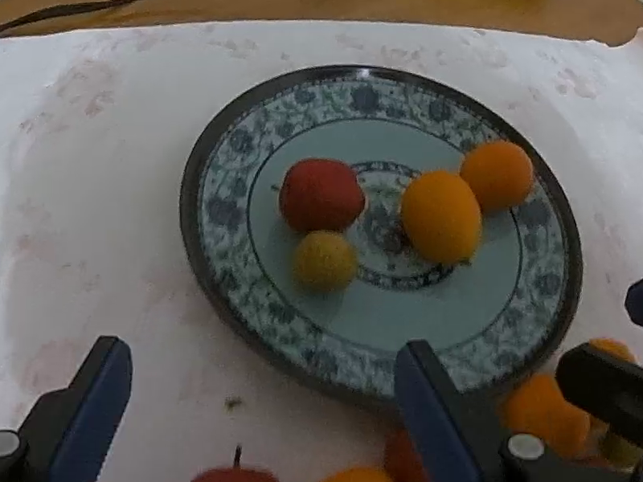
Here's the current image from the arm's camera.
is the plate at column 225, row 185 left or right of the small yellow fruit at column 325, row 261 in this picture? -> left
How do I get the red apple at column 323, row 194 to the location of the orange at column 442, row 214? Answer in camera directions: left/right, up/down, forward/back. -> right by 4.6 cm, down by 0.7 cm and back by 0.2 cm
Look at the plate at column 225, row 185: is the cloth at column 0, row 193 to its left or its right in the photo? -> left
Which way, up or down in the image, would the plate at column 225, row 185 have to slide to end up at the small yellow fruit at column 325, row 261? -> down
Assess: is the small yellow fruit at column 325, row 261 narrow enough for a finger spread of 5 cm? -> yes
